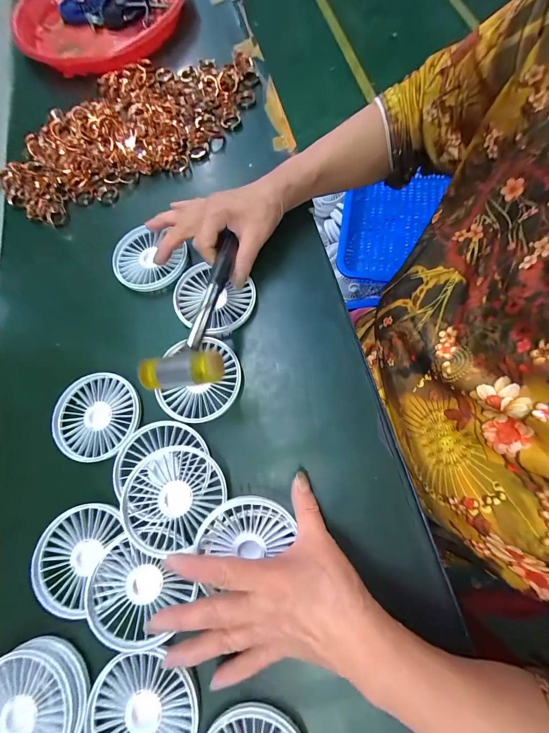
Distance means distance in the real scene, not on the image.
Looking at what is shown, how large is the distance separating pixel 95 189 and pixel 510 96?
43.8 centimetres

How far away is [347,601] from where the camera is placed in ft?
0.665

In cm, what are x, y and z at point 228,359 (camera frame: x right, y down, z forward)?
(-4.9, -0.7, 31.6)

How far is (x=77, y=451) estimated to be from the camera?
304mm

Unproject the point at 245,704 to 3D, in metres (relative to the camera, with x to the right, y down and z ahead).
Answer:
(-0.023, 0.265, 0.236)

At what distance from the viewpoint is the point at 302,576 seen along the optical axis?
0.215m

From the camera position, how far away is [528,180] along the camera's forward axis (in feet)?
0.558

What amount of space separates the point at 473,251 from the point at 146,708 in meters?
0.425

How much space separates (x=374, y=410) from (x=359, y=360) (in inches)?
2.12

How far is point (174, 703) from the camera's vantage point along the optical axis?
0.241m

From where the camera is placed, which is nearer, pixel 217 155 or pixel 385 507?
pixel 385 507

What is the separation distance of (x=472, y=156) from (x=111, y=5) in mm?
625

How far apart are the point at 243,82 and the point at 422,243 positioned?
388mm

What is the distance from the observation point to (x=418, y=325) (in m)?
0.225

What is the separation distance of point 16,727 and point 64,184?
0.544 m

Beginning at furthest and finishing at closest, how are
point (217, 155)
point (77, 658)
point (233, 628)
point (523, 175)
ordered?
point (217, 155)
point (77, 658)
point (233, 628)
point (523, 175)

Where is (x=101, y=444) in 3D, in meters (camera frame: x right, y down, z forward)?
(-0.174, 0.078, 0.301)

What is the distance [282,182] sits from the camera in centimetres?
31.1

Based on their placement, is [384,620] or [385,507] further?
[385,507]

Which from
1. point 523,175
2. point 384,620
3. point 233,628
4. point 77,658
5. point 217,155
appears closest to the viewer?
point 523,175

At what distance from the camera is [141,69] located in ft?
1.436

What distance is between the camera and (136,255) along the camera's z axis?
35.5 centimetres

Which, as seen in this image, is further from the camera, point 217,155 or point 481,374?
point 217,155
